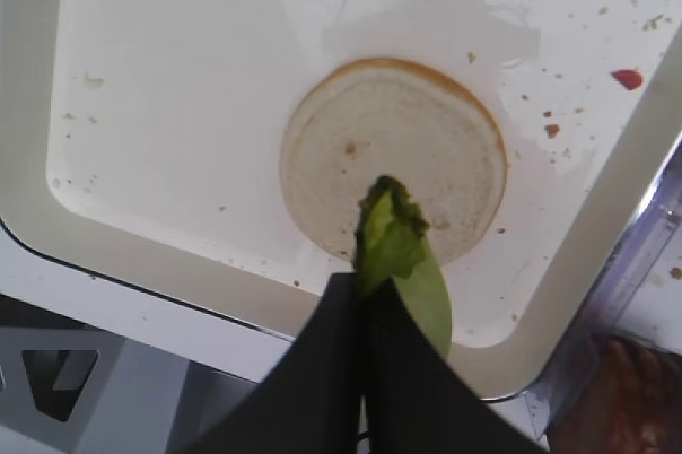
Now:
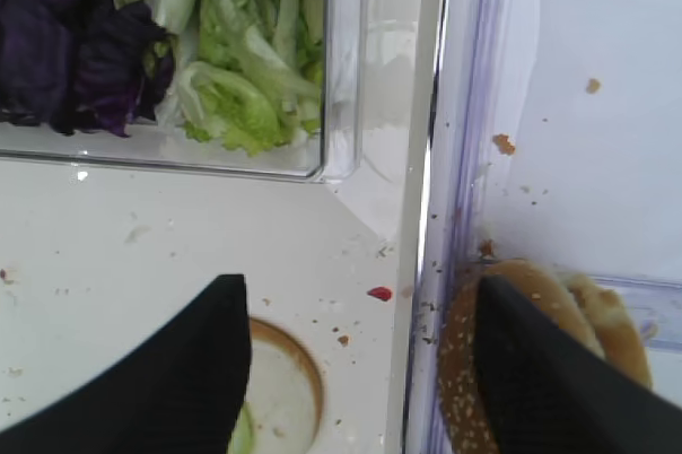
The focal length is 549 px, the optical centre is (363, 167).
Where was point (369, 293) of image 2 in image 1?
[614, 74]
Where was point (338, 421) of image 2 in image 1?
[501, 231]
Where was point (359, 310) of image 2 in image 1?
[589, 95]
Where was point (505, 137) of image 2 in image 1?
out of view
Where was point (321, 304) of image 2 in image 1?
[543, 76]
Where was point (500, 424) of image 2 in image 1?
on the gripper
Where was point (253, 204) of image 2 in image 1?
out of view
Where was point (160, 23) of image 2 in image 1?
out of view
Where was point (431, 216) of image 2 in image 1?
out of view
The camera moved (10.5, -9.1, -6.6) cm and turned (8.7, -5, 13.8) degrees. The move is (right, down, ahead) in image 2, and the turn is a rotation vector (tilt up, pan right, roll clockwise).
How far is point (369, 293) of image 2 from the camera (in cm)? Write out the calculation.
In image 1: (614, 74)
Lens distortion: small
With the camera's turn undone = (614, 74) rotated by (-8.7, 5, -13.8) degrees = (647, 91)
Shift in x = 647 - 369 = 278 px
Pixels from centre = 647 - 363 = 284 px
Depth = (focal length × move right - pixels from centre × move ahead) / shift = (549 × 10.5 - 284 × (-6.6)) / 278 = (5764.5 - (-1874.4)) / 278 = 7638.9 / 278 = 27.5 cm
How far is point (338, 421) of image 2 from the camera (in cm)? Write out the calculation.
In image 1: (501, 231)
Lens distortion: small
With the camera's turn undone = (501, 231) rotated by (-8.7, 5, -13.8) degrees = (579, 277)
Shift in x = 579 - 338 = 241 px
Pixels from centre = 579 - 363 = 216 px
Depth = (focal length × move right - pixels from centre × move ahead) / shift = (549 × 10.5 - 216 × (-6.6)) / 241 = (5764.5 - (-1425.6)) / 241 = 7190.1 / 241 = 29.8 cm
